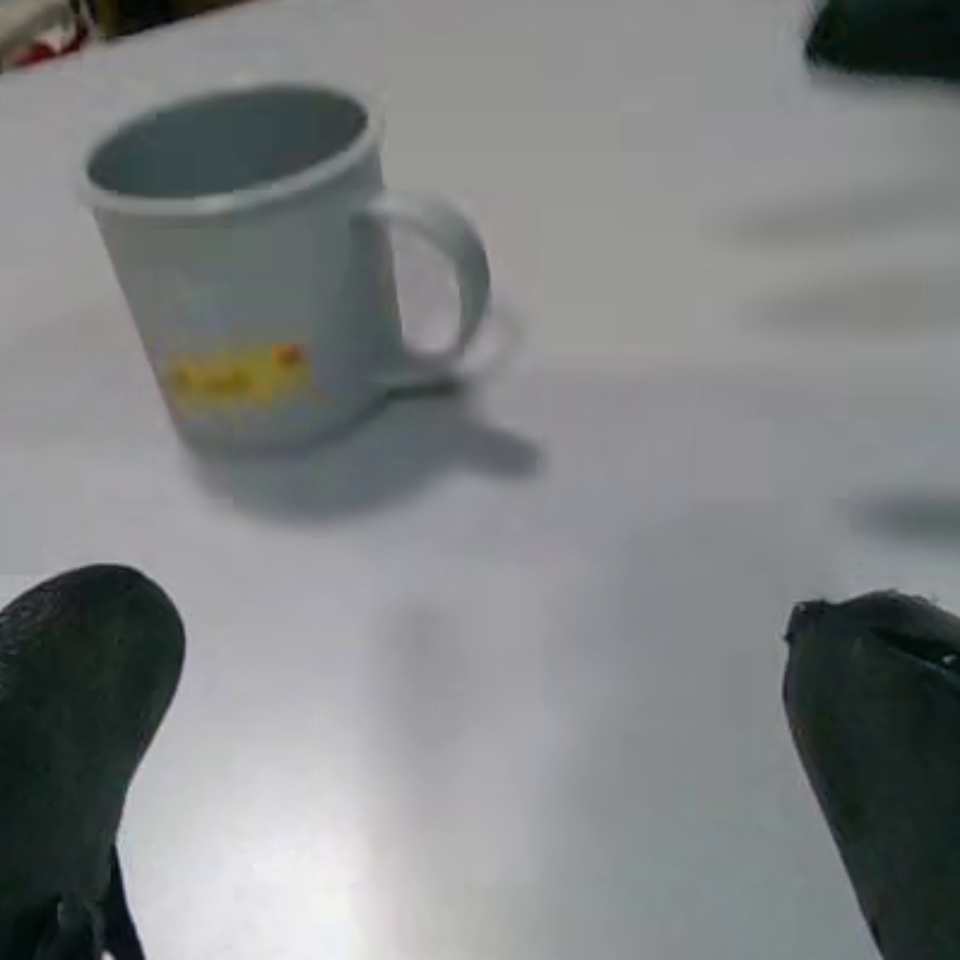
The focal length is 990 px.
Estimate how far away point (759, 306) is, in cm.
29.8
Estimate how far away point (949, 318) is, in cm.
28.2
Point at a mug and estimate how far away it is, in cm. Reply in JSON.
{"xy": [246, 212], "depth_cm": 23.7}
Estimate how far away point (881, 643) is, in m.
0.084
